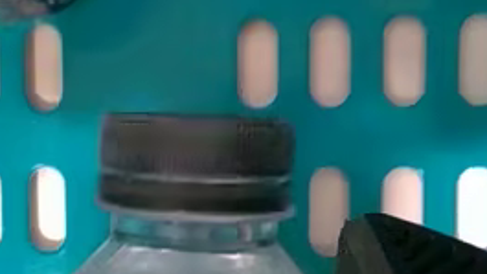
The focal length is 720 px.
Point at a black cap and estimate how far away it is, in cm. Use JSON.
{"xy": [164, 164], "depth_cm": 13.4}
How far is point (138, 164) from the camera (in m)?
0.137
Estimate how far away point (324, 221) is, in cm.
18.1
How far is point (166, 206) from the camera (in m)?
0.133
